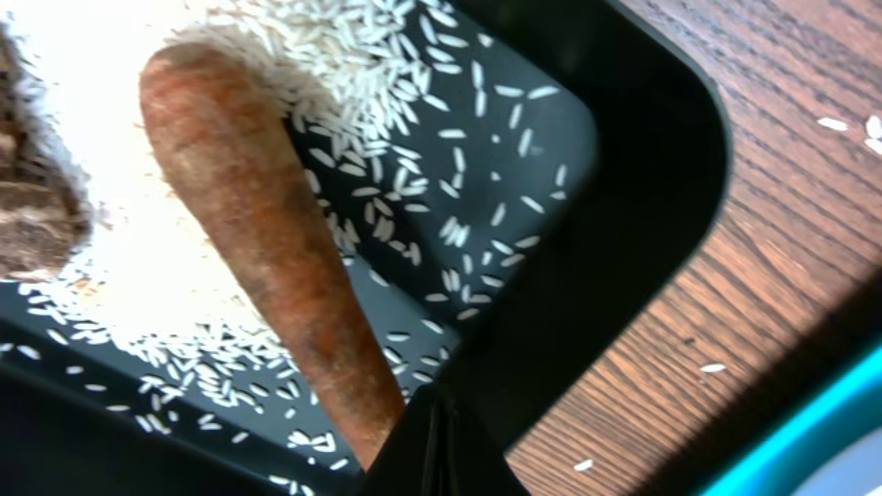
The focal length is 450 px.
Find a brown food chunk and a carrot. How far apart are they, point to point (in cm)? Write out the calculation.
Brown food chunk: at (35, 218), depth ≈ 10.6 cm
Carrot: at (228, 160), depth ≈ 9.0 cm
Difference across the image ≈ 5.5 cm
Depth difference = 10.6 − 9.0 = 1.6 cm
Total distance = √(difference across the image² + depth difference²) = √(5.5² + 1.6²) = 5.7 cm
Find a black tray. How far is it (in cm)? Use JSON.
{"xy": [644, 143], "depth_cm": 9.9}
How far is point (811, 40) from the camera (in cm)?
10.5
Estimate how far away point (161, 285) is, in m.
0.129
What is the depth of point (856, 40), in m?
0.105
